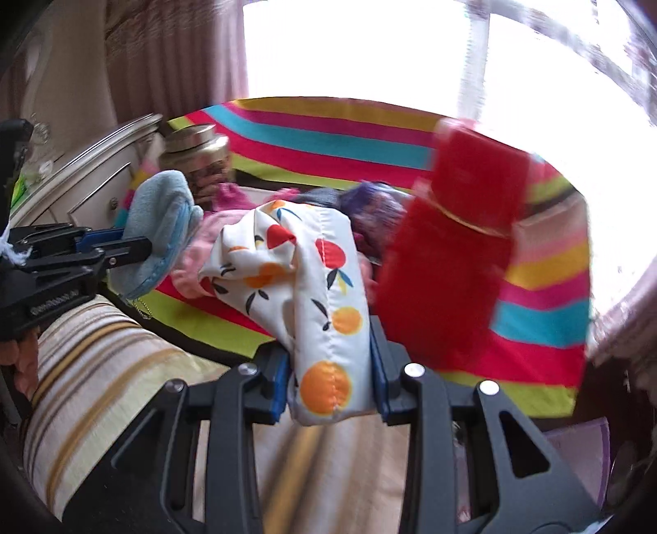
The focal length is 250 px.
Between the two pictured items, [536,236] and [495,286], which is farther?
[536,236]

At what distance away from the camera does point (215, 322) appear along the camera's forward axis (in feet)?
0.894

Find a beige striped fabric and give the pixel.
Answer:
(103, 370)

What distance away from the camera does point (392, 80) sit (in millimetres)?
536

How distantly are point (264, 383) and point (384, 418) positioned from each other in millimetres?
41

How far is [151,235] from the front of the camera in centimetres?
14.2

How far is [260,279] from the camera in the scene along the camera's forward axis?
105 mm

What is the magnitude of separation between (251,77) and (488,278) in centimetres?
85.2

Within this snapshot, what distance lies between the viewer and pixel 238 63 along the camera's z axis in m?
0.550

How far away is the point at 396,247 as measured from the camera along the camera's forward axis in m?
0.219

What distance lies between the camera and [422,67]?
0.482m

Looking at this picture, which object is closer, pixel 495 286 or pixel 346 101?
pixel 495 286

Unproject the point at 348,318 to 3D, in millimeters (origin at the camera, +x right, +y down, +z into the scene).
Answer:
(7, 22, 96)

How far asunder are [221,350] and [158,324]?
104mm

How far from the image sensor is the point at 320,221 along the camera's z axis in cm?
12.0

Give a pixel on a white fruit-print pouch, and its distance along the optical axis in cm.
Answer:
(325, 296), 9.9 cm

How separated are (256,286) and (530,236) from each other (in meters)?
0.447

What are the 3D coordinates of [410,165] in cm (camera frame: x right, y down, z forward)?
(18.1, -21.7, 53.2)

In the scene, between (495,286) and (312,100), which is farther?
(312,100)
